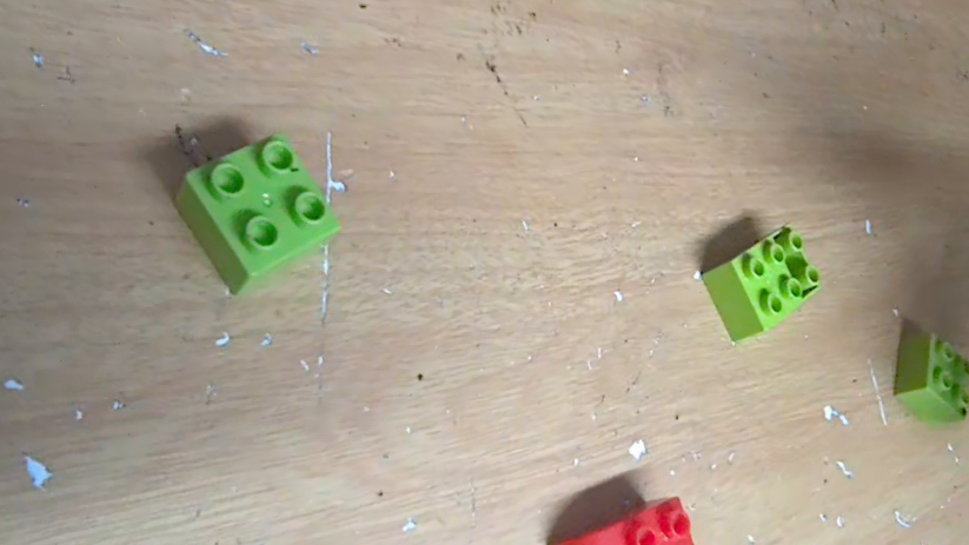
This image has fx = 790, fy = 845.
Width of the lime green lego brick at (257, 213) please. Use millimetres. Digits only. 35
